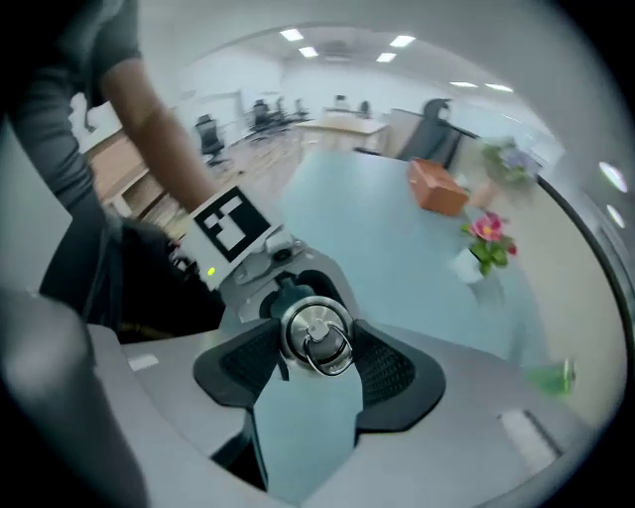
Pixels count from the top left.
what is distance of the spot near (x=316, y=336) to the camera
Tell me briefly. -> Estimated at 8.4 cm.
Now determine: the spot at (x=431, y=249) or the spot at (x=200, y=217), which is farther from the camera? Tell me briefly. -> The spot at (x=431, y=249) is farther.
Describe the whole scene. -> A gripper with black fingers holds a round metal object with a ring over a pale table. A brown box and potted flowers sit on the table, and a person in dark clothes stands at the left beside a black-and-white square marker. Behind them is a bright room with office chairs and another table.
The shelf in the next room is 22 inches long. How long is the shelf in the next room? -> 22 inches
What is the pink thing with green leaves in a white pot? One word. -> Flower
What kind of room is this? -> A bright, office-like room
